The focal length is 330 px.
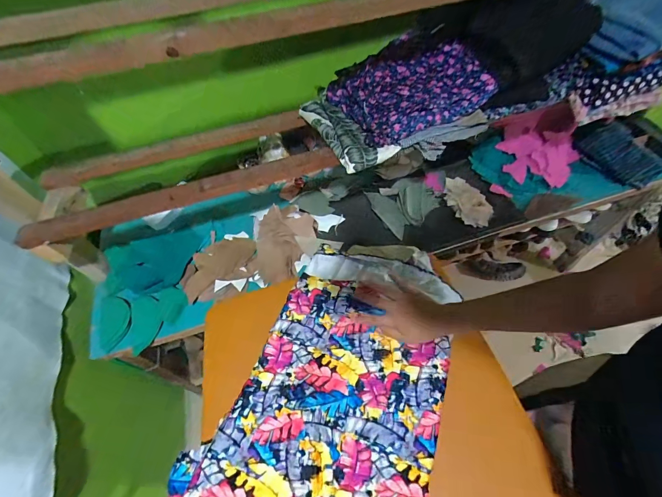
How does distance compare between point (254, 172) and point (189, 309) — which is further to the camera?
point (189, 309)

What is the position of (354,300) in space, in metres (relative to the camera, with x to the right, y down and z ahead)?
(0.042, 0.093, 0.582)

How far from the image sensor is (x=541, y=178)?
887 millimetres

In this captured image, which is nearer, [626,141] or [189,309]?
[189,309]

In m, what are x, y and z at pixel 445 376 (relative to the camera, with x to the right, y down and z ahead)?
(0.175, 0.195, 0.499)

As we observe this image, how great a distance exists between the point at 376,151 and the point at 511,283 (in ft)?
3.568

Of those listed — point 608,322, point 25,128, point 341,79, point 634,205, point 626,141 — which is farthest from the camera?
point 634,205

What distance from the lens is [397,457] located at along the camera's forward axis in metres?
0.463

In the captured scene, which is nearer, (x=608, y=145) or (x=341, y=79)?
(x=341, y=79)

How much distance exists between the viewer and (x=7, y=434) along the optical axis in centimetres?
51.8

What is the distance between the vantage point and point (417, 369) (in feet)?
1.690

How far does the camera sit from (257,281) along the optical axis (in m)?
0.764

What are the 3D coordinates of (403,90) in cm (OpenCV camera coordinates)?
(13.4, -29.3, 60.5)

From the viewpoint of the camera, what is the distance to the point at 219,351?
64.1 centimetres

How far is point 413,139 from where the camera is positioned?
588 millimetres

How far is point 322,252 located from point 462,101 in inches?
14.63

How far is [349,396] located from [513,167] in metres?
0.768

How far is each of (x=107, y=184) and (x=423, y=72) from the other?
0.888 m

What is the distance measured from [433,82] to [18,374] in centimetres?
92.5

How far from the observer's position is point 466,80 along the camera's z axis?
1.952 ft

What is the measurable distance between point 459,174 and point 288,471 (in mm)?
807

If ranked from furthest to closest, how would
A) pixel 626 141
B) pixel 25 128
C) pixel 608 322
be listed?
pixel 626 141 → pixel 25 128 → pixel 608 322

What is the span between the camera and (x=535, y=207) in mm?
847
